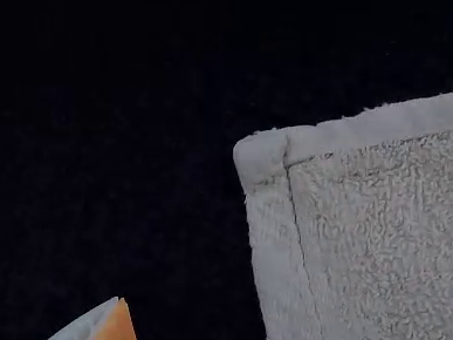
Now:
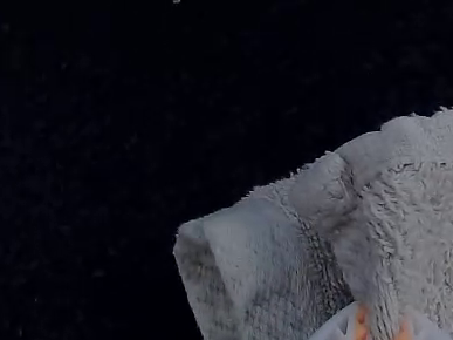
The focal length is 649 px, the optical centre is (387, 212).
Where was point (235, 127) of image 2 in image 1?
out of view
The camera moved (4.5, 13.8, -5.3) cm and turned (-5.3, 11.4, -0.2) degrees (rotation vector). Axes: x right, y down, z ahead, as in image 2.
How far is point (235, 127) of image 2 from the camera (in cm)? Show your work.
Same point in image 1: out of view, so can't triangulate
Depth by eye ≈ 17.4 cm
